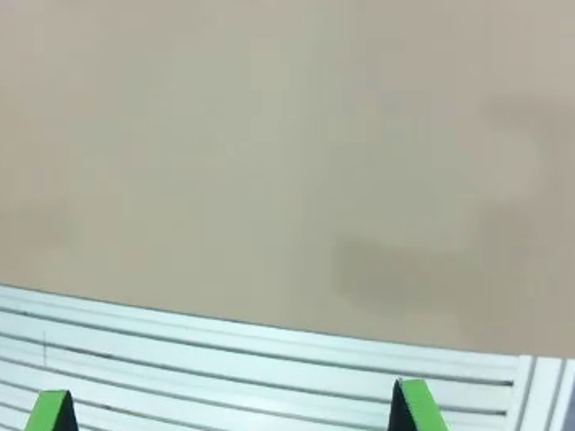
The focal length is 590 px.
Please identify which of the point at <138, 239> and the point at <488, 365> is nearest the camera. point at <138, 239>
Tell me the distance from the viewpoint to the point at <125, 225>. (in cm) 39.5
Find the distance between the point at <175, 76> and the camera. (in cm) 37.4
quick check: the point at <293, 173> or the point at <537, 394> closer to cam? point at <293, 173>
Find the distance between the point at <100, 5> and the camera. (in cm) 37.6
Give me the direct distance from the point at <537, 394> to the point at <100, 5>. (in cm) 49.2
How far is the point at <175, 76> to the point at <138, 239> in cm? 11.5
